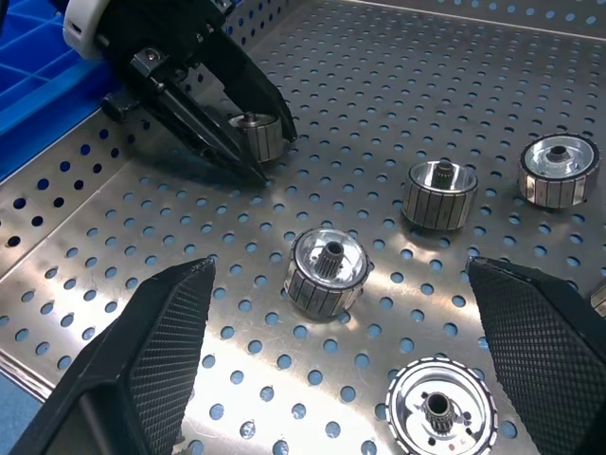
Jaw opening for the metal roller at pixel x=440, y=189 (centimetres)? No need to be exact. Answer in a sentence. The breadth of the metal roller at pixel x=440, y=189 is about 4 cm.
